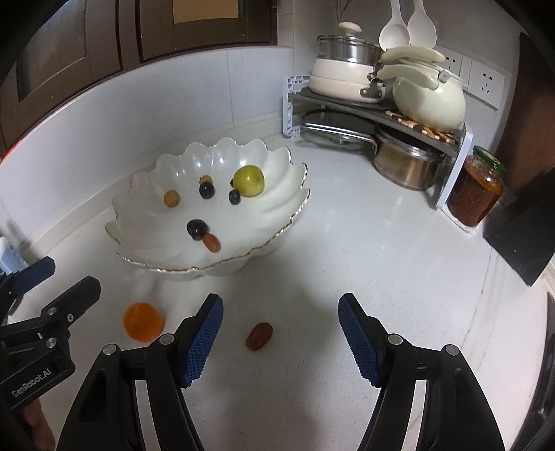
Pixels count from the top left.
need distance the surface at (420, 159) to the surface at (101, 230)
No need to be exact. 0.60 m
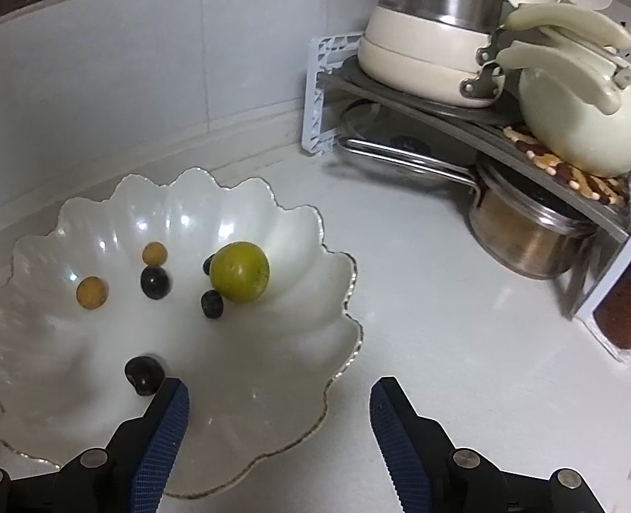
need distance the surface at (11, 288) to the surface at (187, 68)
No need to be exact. 0.29 m
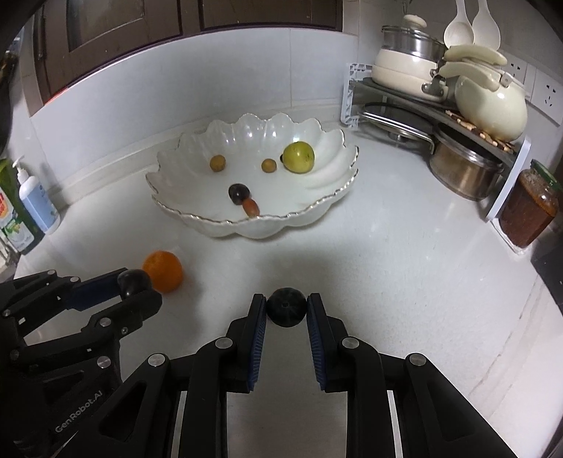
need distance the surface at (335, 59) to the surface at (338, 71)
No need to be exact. 0.03 m
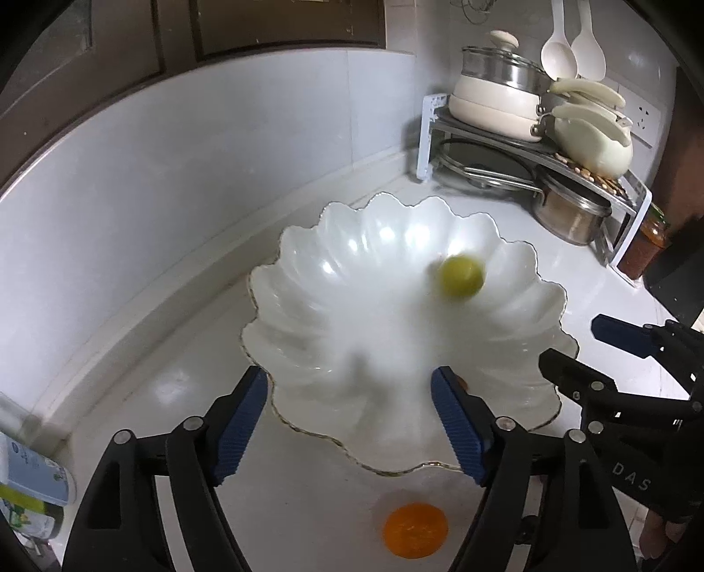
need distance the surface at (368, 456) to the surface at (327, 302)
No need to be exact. 0.16 m
